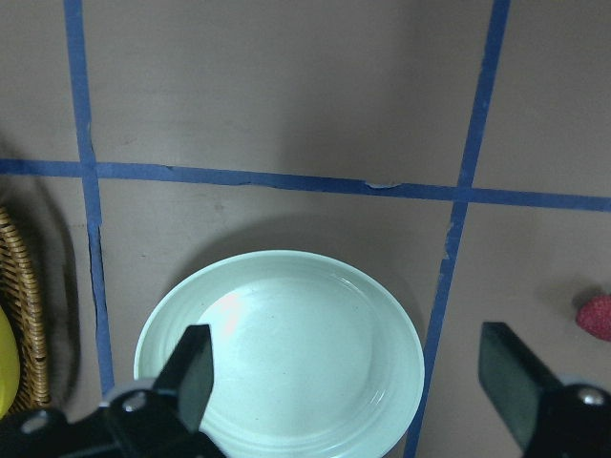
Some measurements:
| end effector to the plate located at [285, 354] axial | 144 mm |
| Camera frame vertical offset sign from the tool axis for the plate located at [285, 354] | down |
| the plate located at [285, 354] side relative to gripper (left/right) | left |
